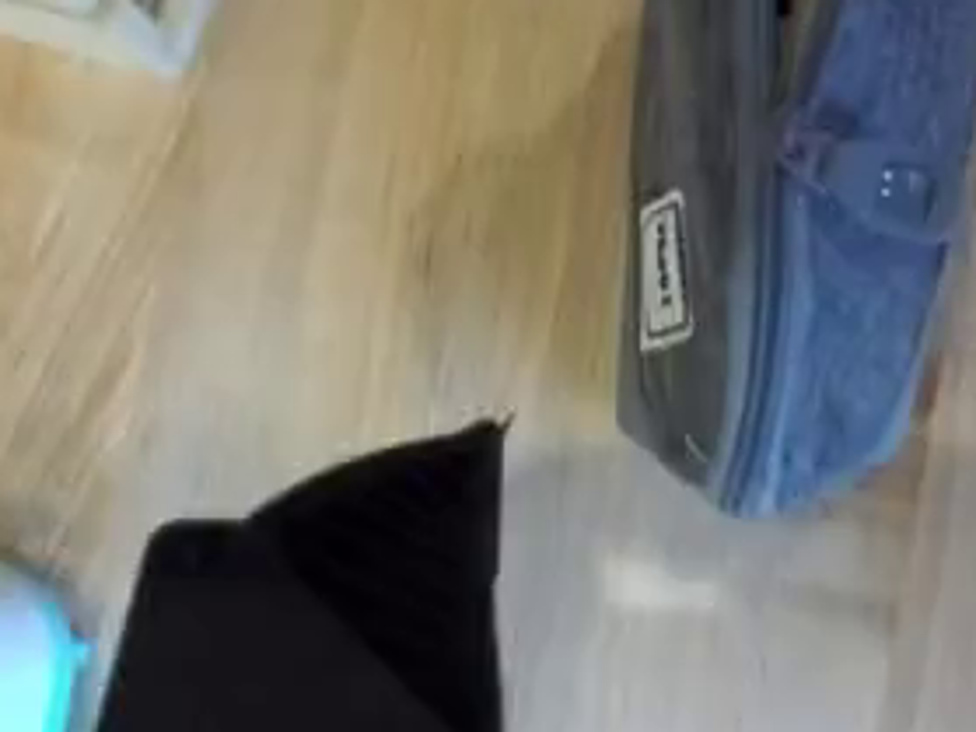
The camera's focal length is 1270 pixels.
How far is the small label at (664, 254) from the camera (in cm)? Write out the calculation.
Real size: about 3.8 cm
Endpoints: (664, 194), (664, 348)
Size in the image = 348 - 194 = 154 px
Distance from the camera = focal length * real size / size in the image = 1270 * 3.8 / 154 = 31.3 cm
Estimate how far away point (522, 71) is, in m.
0.378
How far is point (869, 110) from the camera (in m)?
0.273
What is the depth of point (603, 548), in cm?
35.6
